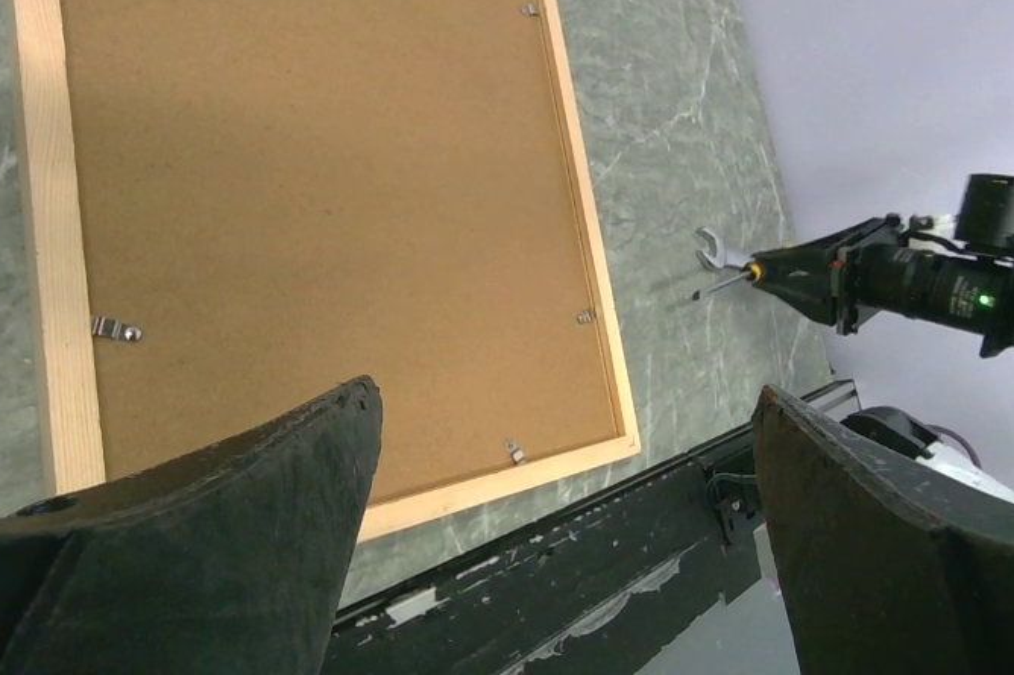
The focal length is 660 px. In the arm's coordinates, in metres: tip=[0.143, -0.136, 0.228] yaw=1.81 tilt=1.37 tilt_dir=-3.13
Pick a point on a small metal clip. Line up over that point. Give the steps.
Small metal clip: pixel (105, 326)
Going straight down, the gripper lands at: (208, 474)
Gap right in the image ≈ -0.052 m
Gap up in the image ≈ 0.054 m
Image right, in the arm's axes = (cos(yaw), sin(yaw)) = (cos(1.81), sin(1.81)) = (-0.237, 0.972)
Image up, in the arm's axes = (-sin(yaw), cos(yaw)) = (-0.972, -0.237)
Move = gap right * image right + gap up * image up = -0.052 * (-0.237, 0.972) + 0.054 * (-0.972, -0.237) = (-0.040, -0.063) m
Target = tip + move = (0.143, -0.136) + (-0.040, -0.063) = (0.103, -0.199) m
Length of the move = sqrt((-0.040)^2 + (-0.063)^2) = 0.075 m
Already lined up (within 0.02 m)? 0.075 >= 0.02, so no
